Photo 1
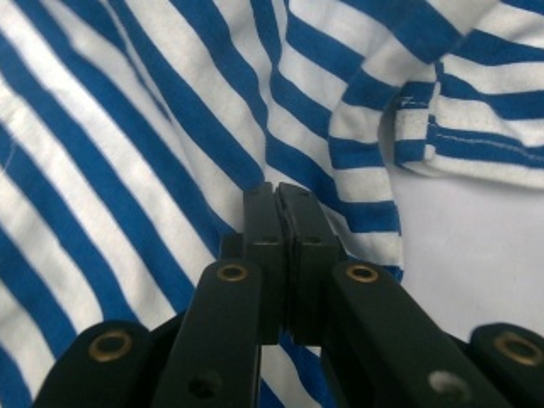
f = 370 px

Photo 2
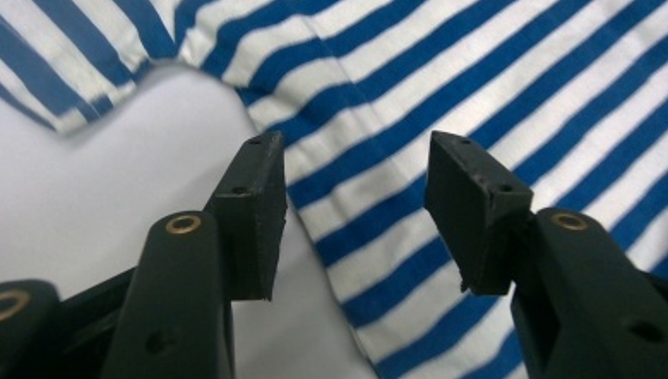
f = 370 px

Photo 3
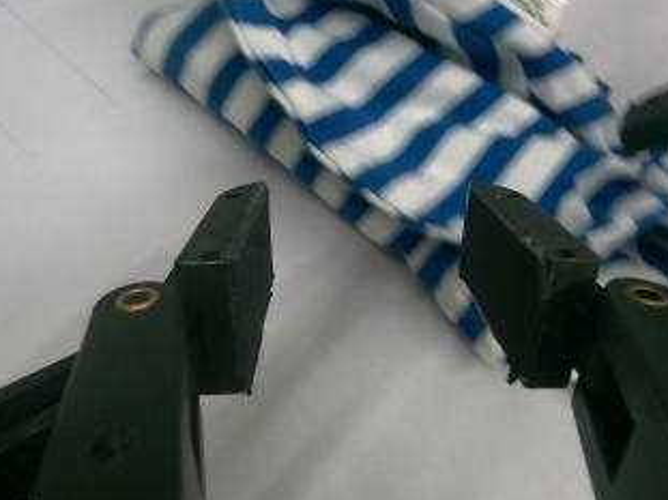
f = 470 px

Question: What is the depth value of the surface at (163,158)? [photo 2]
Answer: Looks like 4.6 inches.

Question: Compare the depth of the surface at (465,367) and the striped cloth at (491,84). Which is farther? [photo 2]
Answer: That's the striped cloth at (491,84).

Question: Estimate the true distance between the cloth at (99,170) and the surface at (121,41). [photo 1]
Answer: Roughly 2.1 inches.

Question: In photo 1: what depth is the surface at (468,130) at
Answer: About 5.1 inches from the camera.

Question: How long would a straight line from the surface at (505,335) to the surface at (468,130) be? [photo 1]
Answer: About 3.4 inches.

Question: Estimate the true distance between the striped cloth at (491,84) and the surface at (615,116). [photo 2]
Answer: Approximately 2.0 inches.

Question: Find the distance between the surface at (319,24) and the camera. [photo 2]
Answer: 5.2 inches or so.

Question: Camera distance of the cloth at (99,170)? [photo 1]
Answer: Somewhere near 3.8 inches.

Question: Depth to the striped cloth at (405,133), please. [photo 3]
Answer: That's 5.8 inches.

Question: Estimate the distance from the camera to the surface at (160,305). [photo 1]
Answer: 3.5 inches from the camera.

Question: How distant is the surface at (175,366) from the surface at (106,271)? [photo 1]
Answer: Roughly 2.0 inches.

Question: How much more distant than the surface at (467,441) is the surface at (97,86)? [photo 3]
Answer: 0.8 inches more distance.

